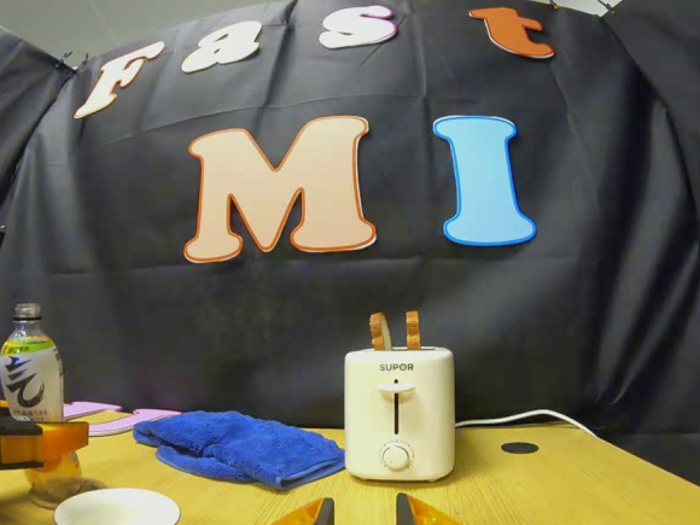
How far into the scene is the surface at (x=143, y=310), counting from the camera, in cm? 81.1
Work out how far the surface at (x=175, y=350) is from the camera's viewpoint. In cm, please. 78.6
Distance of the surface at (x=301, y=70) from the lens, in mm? 854
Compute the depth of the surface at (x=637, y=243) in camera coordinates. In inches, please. 23.8
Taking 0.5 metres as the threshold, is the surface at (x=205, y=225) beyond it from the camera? yes
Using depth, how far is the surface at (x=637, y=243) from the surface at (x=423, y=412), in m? 0.581
